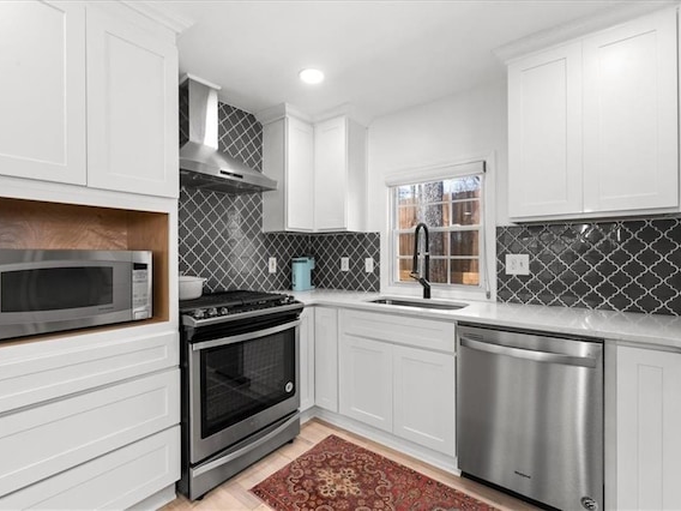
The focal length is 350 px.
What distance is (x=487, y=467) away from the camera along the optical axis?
1948 mm

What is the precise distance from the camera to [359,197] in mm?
3102

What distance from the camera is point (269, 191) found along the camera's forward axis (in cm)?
301

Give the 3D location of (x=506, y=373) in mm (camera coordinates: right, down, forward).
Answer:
(860, 614, 1877)

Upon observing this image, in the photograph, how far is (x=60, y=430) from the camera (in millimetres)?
1409

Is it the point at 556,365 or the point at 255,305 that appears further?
the point at 255,305

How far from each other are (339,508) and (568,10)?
108 inches

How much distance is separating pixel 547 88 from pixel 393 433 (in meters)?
2.26

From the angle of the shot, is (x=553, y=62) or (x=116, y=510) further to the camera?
(x=553, y=62)

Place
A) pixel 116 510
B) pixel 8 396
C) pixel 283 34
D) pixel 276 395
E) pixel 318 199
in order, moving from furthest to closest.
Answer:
pixel 318 199 → pixel 276 395 → pixel 283 34 → pixel 116 510 → pixel 8 396

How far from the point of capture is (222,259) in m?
2.76

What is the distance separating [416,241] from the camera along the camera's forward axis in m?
2.68

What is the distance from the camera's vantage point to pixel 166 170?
1.78 meters

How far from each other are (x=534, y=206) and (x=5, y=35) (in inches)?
100

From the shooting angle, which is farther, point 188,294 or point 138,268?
point 188,294

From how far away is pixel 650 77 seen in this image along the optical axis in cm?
176

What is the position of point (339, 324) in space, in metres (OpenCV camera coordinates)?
(-0.01, 0.50, 2.58)

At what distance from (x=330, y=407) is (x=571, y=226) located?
2.04 meters

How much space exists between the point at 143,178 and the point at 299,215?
145 centimetres

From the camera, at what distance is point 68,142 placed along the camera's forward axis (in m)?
1.44

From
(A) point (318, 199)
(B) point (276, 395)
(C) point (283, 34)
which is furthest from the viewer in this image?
(A) point (318, 199)

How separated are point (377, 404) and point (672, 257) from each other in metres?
1.89

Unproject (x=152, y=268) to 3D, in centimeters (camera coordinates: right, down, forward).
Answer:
(-101, 7, 186)
